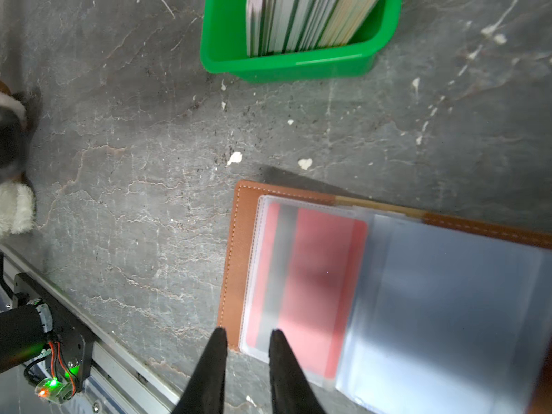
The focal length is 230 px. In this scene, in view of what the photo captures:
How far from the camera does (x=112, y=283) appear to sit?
226 mm

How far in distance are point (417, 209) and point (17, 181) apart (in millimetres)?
480

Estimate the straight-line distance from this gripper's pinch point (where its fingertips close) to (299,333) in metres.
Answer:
0.054

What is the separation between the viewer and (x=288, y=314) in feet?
0.455

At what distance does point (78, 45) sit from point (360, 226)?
13.65 inches

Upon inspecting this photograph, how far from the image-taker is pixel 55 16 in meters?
0.259

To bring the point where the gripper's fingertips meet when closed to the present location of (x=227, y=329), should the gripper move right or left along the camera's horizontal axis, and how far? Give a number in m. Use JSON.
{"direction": "left", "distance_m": 0.020}

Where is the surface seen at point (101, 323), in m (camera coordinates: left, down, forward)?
(0.194, 0.122, 0.235)

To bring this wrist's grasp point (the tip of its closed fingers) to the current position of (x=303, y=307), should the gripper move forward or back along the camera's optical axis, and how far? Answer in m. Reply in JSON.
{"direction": "forward", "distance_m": 0.043}

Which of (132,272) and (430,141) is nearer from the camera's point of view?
(430,141)

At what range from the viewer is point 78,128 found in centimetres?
24.4

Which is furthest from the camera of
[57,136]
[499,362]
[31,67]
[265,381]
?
[31,67]

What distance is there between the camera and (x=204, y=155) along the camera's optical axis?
17.7 centimetres

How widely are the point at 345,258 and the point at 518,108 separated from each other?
9.5cm

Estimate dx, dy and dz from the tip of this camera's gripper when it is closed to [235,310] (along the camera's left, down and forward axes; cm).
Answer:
(1.4, 1.2, 5.5)

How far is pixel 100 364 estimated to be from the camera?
237 mm

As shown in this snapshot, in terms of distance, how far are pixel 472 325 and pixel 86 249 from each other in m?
0.331

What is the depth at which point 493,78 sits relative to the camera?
0.117 metres

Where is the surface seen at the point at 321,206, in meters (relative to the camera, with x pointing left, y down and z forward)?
(-0.024, 0.000, 0.131)

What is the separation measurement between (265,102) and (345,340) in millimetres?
144

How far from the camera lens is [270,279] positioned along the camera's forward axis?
140 millimetres

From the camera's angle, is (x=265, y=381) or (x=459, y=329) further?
(x=265, y=381)

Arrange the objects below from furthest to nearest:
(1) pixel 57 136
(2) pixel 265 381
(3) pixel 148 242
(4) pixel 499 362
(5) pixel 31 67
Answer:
(5) pixel 31 67
(1) pixel 57 136
(3) pixel 148 242
(2) pixel 265 381
(4) pixel 499 362

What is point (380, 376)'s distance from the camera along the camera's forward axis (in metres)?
0.127

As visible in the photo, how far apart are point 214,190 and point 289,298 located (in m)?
0.091

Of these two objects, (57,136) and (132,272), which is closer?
(132,272)

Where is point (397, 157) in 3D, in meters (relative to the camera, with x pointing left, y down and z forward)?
(-0.062, -0.024, 0.131)
